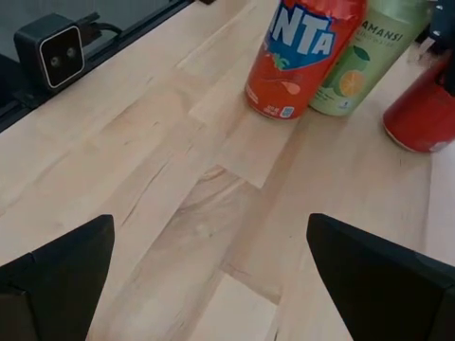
In a mirrored copy of this image, which would be further left, the green can @ (397,19) or the orange Fanta?
The green can.
Does a rightward nudge carry the orange Fanta toward the centre or away from the centre of the image?
Away from the centre.
If the red cola can @ (430,116) were shoved to the right across the picture, would it head toward the middle or the edge?
The edge.
Which way does the red cola can @ (430,116) travel if it's shoved inward, toward the photo's middle, right or left?
Left.
